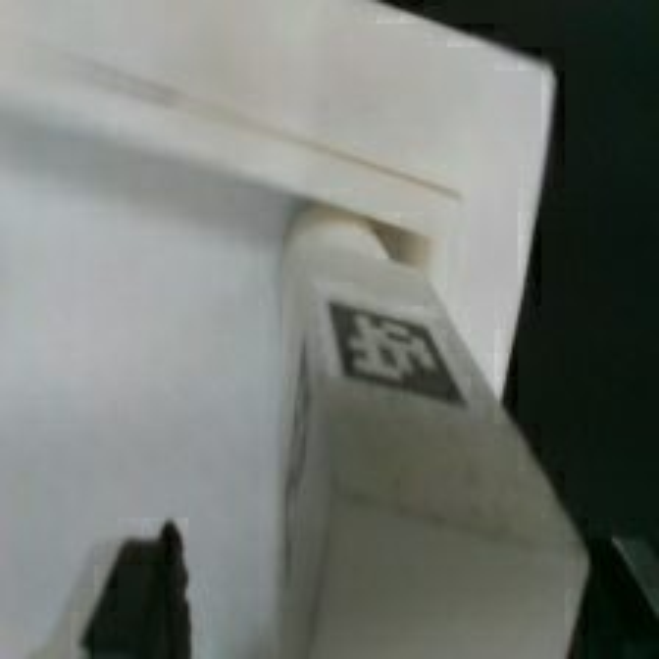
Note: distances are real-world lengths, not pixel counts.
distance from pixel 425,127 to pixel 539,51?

0.053 m

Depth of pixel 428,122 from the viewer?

0.116 m

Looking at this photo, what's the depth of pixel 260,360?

0.148 m

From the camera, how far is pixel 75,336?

0.139 m

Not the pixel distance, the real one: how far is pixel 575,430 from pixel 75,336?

0.170 m

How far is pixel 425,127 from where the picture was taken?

0.116 m

